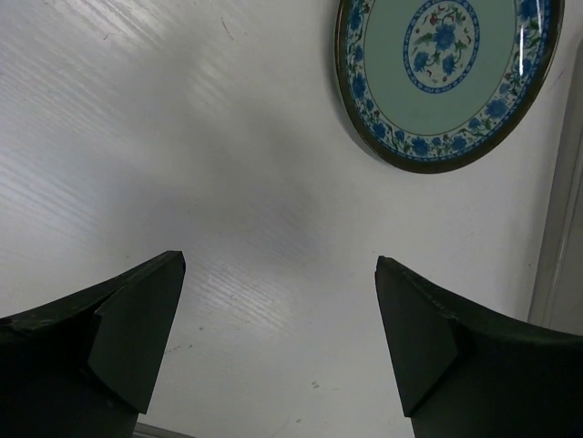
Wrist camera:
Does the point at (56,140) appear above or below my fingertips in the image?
In the image, the point at (56,140) is above the fingertips.

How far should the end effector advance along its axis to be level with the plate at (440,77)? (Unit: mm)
127 mm in the pointing direction.

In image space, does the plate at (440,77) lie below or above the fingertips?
In the image, the plate at (440,77) is above the fingertips.

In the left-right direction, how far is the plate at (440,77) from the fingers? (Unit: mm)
97 mm to the right or so.

